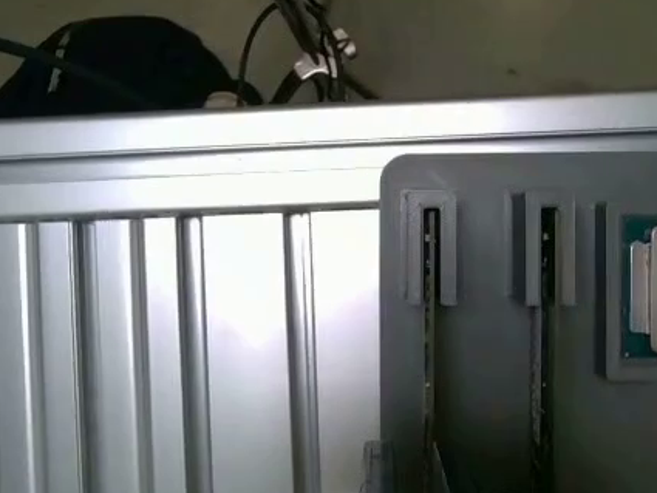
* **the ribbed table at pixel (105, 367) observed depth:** 228mm.
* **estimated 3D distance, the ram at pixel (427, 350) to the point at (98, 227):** 128mm.
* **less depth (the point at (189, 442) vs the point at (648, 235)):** The point at (648, 235).
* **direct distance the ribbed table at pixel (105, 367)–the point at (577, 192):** 178mm.
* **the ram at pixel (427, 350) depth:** 193mm.
